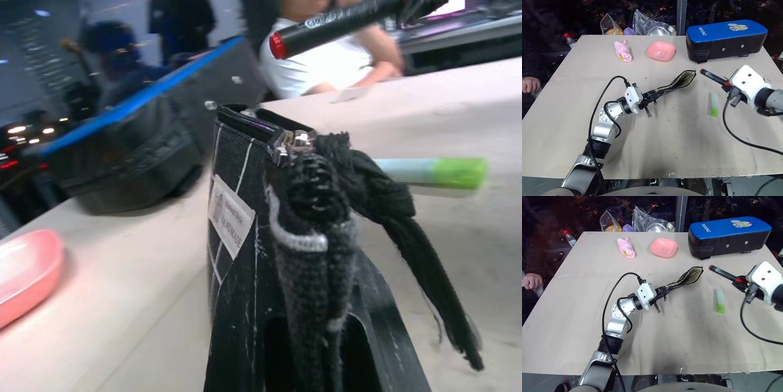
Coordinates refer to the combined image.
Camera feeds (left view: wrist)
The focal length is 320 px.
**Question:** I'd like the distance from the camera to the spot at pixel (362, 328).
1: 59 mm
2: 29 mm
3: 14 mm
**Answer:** 1

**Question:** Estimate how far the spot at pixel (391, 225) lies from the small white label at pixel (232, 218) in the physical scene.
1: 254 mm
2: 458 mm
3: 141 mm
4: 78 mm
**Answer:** 4

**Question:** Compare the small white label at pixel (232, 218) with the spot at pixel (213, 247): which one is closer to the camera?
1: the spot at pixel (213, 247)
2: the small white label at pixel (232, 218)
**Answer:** 2

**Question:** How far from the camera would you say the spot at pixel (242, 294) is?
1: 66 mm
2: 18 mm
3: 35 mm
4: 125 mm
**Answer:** 1

